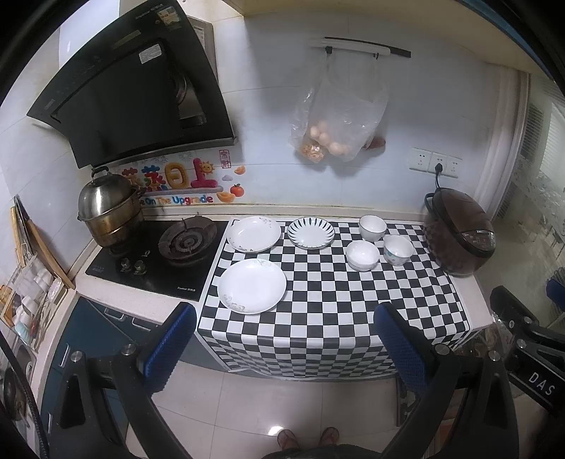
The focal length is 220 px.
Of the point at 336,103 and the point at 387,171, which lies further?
the point at 387,171

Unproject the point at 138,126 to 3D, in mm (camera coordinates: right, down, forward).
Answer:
(-470, -364, 505)

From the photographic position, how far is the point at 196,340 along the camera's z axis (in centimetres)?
64.4

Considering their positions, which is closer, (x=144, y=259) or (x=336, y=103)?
(x=336, y=103)

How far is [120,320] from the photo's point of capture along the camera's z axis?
2.239 ft

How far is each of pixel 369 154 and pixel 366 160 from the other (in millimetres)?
29

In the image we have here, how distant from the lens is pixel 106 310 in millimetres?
666

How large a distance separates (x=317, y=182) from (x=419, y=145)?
456 mm

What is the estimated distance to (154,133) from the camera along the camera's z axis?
0.522m

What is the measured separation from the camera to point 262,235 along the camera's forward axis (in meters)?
0.871

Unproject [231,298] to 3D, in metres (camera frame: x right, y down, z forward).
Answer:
(-0.171, 0.183, 0.654)

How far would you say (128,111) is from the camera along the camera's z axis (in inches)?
18.22

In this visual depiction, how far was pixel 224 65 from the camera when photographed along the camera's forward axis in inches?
21.83

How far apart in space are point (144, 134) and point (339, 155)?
0.661 metres

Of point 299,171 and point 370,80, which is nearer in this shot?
point 370,80

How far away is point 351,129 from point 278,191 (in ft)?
1.351

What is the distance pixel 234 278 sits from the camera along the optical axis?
0.696 m

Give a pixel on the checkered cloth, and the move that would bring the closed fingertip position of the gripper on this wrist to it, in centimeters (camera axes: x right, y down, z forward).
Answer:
(332, 304), offset (14.0, 15.7, 50.1)
